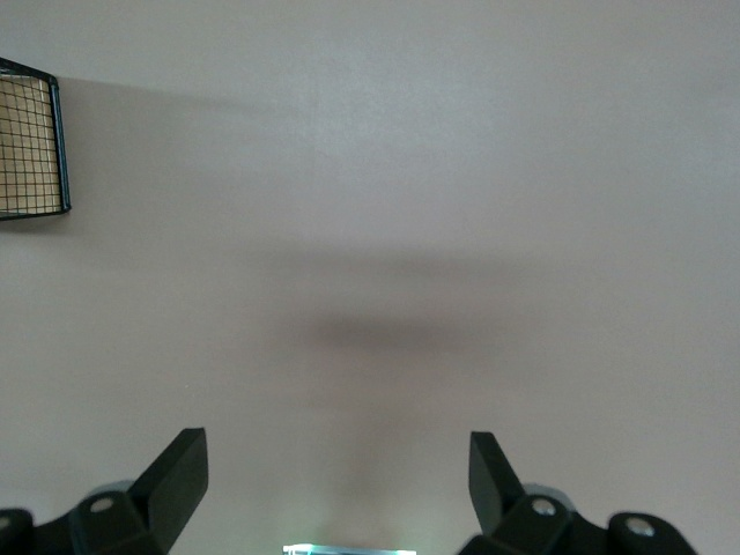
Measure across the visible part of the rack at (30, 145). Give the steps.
Actual size ≈ 16.3 cm
Opposite edges: (35, 69), (35, 216)
Size in the image = 216 − 69 = 147 px
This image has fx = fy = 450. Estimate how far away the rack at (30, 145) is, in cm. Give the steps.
Depth = focal length × actual size / size in the image = 450 × 16.3 / 147 = 49.9 cm
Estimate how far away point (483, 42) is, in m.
0.500
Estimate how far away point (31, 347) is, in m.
0.593
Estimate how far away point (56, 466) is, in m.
0.632
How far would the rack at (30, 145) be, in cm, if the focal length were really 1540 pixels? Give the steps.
Depth = focal length × actual size / size in the image = 1540 × 16.3 / 147 = 170.8 cm
